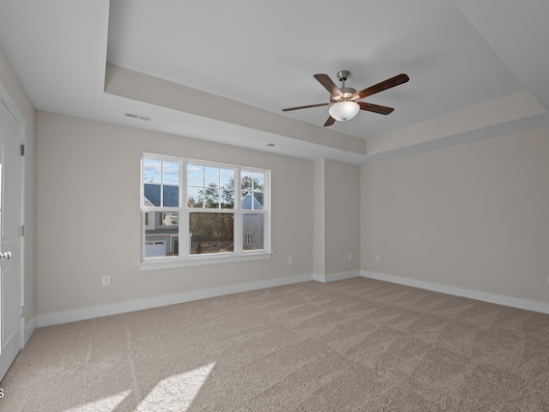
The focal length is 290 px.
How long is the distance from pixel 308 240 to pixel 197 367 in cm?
353

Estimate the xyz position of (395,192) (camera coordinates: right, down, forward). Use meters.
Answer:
(2.32, -0.26, 5.48)

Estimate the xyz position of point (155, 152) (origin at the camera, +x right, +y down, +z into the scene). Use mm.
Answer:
(-1612, -723, 3959)

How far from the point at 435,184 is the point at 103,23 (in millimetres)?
4956

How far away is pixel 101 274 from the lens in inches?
141

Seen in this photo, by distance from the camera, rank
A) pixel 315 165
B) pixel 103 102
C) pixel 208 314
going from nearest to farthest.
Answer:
pixel 103 102, pixel 208 314, pixel 315 165

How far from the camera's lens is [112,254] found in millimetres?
3656

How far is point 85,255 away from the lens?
3491 mm

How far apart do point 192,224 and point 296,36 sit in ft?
9.68

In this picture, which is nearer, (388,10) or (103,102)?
(388,10)

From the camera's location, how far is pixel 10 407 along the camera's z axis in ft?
6.17

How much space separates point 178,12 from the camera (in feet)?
7.05

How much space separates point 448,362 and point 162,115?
3765 millimetres

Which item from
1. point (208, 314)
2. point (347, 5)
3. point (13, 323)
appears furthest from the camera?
point (208, 314)

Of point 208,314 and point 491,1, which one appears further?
point 208,314

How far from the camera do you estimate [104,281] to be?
359 cm

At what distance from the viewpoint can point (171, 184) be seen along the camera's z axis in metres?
4.17

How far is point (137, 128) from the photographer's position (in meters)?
3.85

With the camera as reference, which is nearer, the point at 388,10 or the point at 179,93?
the point at 388,10

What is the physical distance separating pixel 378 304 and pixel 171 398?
9.73 ft

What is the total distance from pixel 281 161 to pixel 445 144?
2.70 m

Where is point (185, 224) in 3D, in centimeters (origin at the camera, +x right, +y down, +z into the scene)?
(-130, 27, 425)

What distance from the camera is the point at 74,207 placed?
3.44 metres
